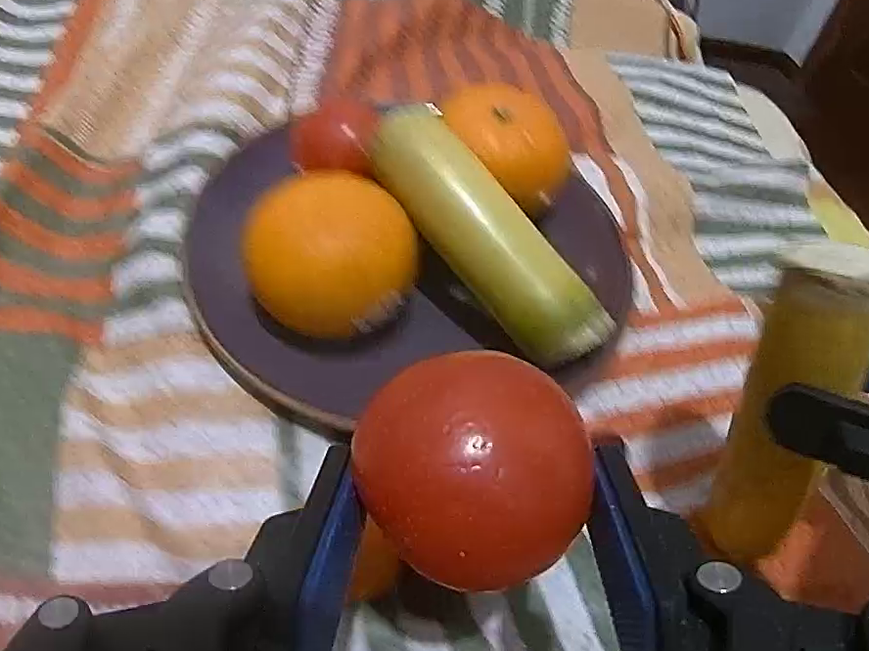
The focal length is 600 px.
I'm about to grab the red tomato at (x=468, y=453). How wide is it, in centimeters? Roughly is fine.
It's about 4cm across.
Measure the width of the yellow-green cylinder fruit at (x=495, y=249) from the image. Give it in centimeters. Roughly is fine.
I'd put it at 3cm.
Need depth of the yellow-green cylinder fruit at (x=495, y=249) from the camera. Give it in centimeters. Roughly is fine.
Depth: 21cm.
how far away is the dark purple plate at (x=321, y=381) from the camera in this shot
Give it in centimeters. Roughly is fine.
Around 20cm.
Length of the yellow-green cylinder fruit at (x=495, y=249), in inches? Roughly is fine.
Around 4in long.
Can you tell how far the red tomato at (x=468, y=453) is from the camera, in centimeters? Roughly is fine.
Maybe 10cm.
